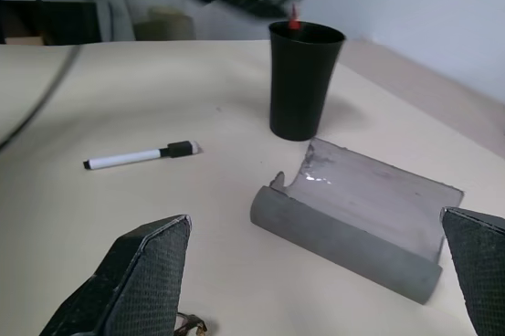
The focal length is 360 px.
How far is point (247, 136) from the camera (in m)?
0.43
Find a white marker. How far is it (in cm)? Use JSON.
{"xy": [184, 148], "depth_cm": 37.1}
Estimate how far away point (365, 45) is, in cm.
83.8
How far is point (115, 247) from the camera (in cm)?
7.4
